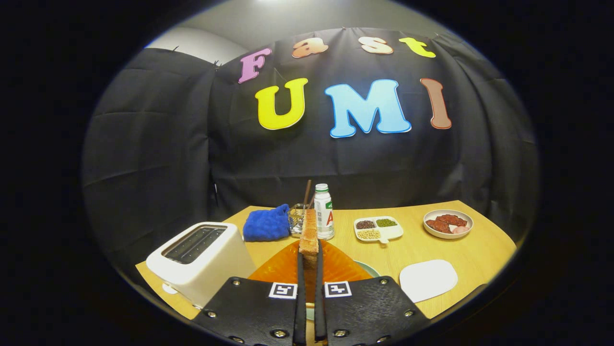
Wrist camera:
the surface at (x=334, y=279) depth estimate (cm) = 7.6
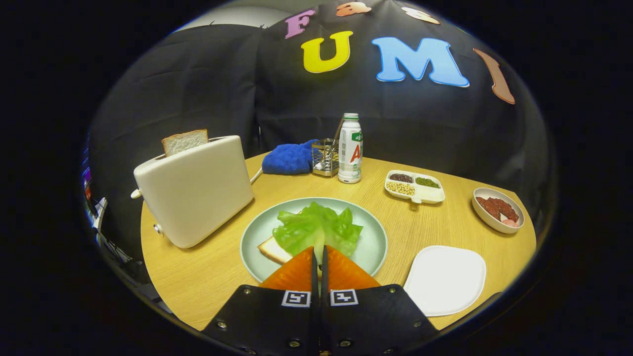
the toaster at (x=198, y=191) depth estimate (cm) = 20.4
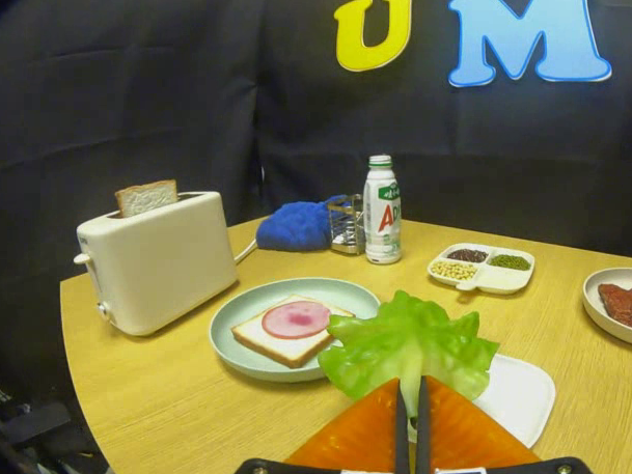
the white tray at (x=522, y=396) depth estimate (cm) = 22.2
